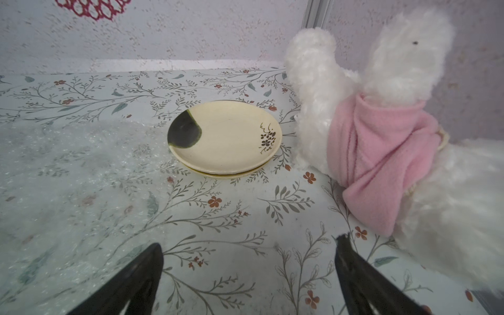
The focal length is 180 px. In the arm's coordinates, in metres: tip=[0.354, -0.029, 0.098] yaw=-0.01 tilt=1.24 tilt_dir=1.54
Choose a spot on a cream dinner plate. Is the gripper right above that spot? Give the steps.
Cream dinner plate: at (224, 137)
Spot straight below the gripper: (245, 288)
Offset right in the image ≈ -0.038 m
Offset up in the image ≈ 0.179 m
Image right, in the arm's axes = (cos(yaw), sin(yaw)) = (cos(-0.01), sin(-0.01)) = (1.000, -0.010)
Image up, in the arm's axes = (-sin(yaw), cos(yaw)) = (0.010, 1.000)
Move = offset right · image right + offset up · image up = -0.038 · (1.000, -0.010) + 0.179 · (0.010, 1.000) = (-0.036, 0.179) m
Target = tip + move = (0.354, -0.029) + (-0.036, 0.179) = (0.318, 0.150) m
Length of the move = √((-0.036)² + 0.179²) = 0.183 m
Lined up (within 0.02 m)? 0.183 ≥ 0.02, so no
